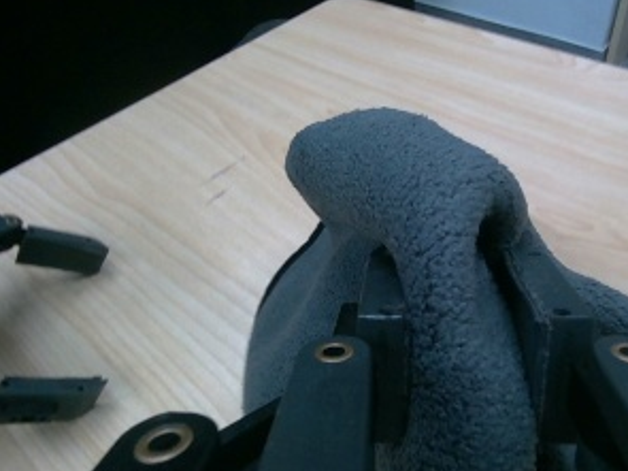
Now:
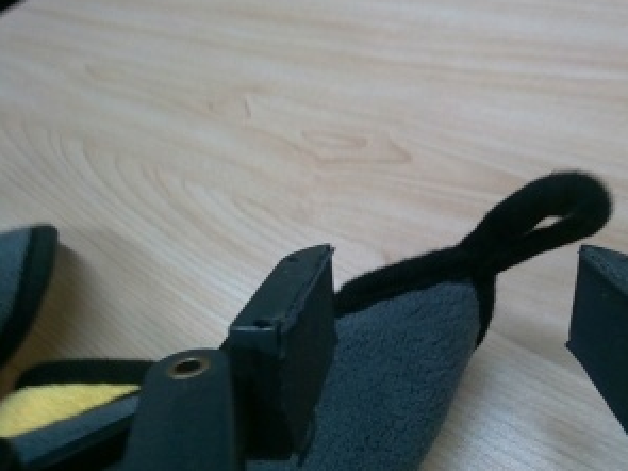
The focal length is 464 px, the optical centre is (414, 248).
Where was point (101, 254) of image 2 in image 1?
hidden
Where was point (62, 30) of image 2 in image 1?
[301, 73]
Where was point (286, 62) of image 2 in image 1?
[510, 144]
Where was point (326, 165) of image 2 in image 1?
[563, 239]
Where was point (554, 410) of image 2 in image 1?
out of view
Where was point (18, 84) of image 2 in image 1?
[273, 114]
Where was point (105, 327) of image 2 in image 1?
hidden
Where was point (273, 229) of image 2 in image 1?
hidden
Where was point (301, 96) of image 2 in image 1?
[529, 177]
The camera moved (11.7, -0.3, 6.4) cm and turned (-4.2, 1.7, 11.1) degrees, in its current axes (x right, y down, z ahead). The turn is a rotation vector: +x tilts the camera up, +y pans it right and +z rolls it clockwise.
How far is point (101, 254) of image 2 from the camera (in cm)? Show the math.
Same point in image 1: hidden, so can't triangulate
Depth ≈ 20.7 cm
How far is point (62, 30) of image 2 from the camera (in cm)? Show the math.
Same point in image 1: (301, 73)
Lens distortion: small
Corrected for the turn = (301, 73) rotated by (4.2, -1.7, -11.1) degrees = (247, 59)
Shift in x = 247 − 62 = 185 px
Pixels from centre = 247 − 414 = -167 px
Depth = (focal length × move right − pixels from centre × move ahead) ÷ shift = (464 × 11.7 − (-167) × 6.4) ÷ 185 = (5428.8 − (-1068.8)) ÷ 185 = 6497.6 ÷ 185 = 35.1 cm
